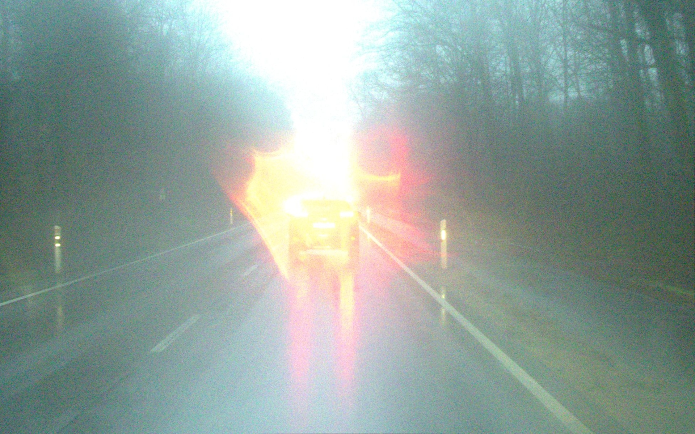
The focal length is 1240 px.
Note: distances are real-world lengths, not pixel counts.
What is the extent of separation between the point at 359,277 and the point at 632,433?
69.8 feet

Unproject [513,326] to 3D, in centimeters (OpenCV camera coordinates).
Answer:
(206, 139, 1522)

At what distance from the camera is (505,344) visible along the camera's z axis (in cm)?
1266

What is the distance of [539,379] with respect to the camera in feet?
33.9

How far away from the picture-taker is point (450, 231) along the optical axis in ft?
88.3

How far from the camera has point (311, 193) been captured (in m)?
29.5

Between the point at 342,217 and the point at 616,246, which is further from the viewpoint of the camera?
the point at 616,246

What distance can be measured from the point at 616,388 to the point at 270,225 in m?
19.6

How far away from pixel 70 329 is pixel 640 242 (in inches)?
617

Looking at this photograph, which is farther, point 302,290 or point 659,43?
point 659,43

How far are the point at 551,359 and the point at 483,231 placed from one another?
49.3 feet

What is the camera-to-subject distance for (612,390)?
10.4m

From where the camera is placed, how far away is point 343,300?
2942 centimetres

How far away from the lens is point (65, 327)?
26814 mm

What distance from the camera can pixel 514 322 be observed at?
15.6m

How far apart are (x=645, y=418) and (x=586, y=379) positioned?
7.04 feet

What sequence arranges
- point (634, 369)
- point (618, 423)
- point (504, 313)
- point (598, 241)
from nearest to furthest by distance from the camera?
point (618, 423) < point (634, 369) < point (504, 313) < point (598, 241)

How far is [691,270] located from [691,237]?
2.92ft

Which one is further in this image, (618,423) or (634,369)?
(634,369)

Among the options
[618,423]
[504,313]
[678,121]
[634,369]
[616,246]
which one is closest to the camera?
[618,423]

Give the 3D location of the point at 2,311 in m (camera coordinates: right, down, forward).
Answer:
(-5.12, 1.47, 18.51)

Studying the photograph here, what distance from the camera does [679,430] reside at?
331 inches

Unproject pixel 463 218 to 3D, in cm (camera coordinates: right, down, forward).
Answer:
(256, 13, 2688)
